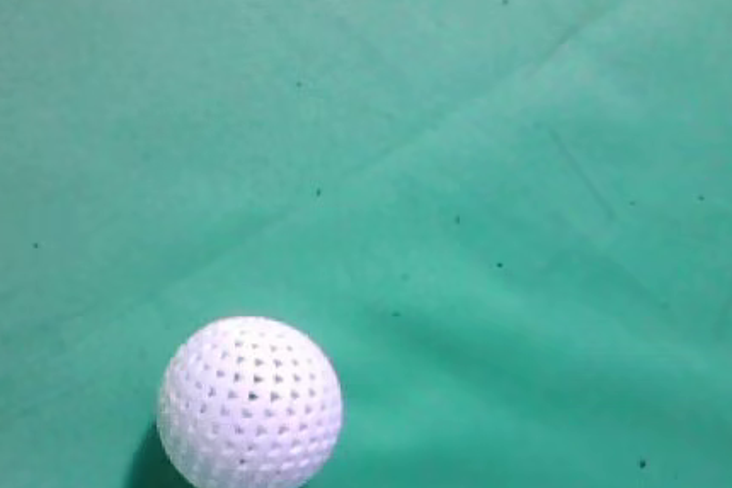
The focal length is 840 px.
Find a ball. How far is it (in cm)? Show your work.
Position in the image: (251, 408)
Edge pixels: (157, 410), (343, 410)
Size in the image = 343 - 157 = 186 px
True size ≈ 3.9 cm
Distance = focal length × true size / size in the image = 840 × 3.9 / 186 = 17.6 cm
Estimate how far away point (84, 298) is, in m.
0.202
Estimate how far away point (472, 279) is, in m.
0.217
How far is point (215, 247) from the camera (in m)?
0.208
